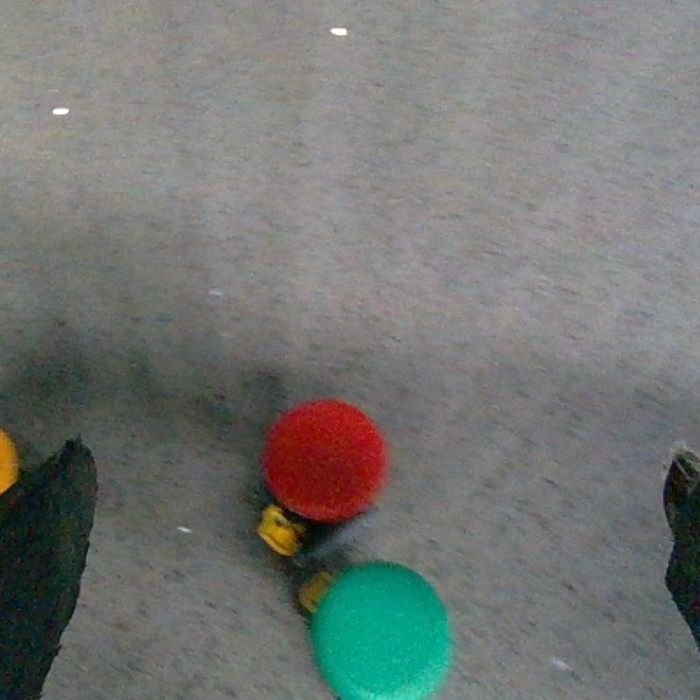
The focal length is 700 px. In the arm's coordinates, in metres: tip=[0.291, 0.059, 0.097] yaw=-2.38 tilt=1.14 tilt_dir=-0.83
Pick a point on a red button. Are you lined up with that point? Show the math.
Red button: at (324, 461)
Where the gripper would land if lowered straight down: (317, 613)
Error right in the image ≈ 0.002 m
Error up in the image ≈ 0.044 m
Image right, in the arm's axes = (cos(yaw), sin(yaw)) = (cos(-2.38), sin(-2.38)) = (-0.724, -0.690)
Image up, in the arm's axes = (-sin(yaw), cos(yaw)) = (0.690, -0.724)
Move = error right × image right + error up × image up = 0.002 × (-0.724, -0.690) + 0.044 × (0.690, -0.724) = (0.029, -0.033) m
New position = tip + move = (0.291, 0.059) + (0.029, -0.033) = (0.320, 0.026) m
Distance to move = √(0.029² + (-0.033)²) = 0.044 m
Lined up (within 0.02 m)? 0.044 ≥ 0.02, so no
